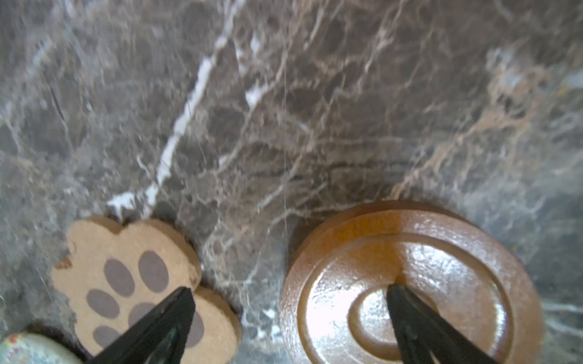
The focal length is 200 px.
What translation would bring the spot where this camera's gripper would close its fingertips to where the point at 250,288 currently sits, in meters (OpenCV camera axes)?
(-0.022, 0.007, 0.021)

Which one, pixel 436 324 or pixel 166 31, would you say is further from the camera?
pixel 166 31

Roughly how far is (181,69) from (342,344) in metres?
0.147

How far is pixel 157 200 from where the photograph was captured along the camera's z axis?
11.4 cm

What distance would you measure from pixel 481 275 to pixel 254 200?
100 millimetres

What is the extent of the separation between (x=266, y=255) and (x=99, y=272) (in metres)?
0.107

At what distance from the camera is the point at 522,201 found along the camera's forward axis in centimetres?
8.2

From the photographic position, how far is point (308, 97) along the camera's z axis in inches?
3.47

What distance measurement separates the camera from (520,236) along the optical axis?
0.085 m

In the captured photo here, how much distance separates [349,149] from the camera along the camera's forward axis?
0.090m

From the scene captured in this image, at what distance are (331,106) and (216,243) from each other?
89 millimetres

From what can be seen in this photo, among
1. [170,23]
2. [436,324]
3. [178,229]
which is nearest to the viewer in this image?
[436,324]

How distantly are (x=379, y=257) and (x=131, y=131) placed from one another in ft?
0.443

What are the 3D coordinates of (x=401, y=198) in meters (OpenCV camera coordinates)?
(0.049, 0.008, 0.090)

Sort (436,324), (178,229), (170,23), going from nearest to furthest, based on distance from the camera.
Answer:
(436,324) < (170,23) < (178,229)

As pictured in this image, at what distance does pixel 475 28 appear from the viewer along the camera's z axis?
0.073 meters

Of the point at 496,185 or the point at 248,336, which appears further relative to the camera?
the point at 248,336

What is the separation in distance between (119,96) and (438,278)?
16.9cm

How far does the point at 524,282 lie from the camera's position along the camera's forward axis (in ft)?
0.256

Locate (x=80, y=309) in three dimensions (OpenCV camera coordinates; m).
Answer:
(-0.141, 0.081, 0.136)

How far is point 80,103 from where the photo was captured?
4.29 inches

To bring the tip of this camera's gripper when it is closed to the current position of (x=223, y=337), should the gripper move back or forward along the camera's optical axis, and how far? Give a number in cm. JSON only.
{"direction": "forward", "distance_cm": 2.5}

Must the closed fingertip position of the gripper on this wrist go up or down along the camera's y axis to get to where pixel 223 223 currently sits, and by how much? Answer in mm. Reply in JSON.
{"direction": "up", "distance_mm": 29}

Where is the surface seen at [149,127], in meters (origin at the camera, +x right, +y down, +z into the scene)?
(-0.072, -0.025, 0.105)

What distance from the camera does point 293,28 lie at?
83 millimetres

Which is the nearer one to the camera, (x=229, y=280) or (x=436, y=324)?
(x=436, y=324)

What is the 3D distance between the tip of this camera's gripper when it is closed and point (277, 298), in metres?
0.023
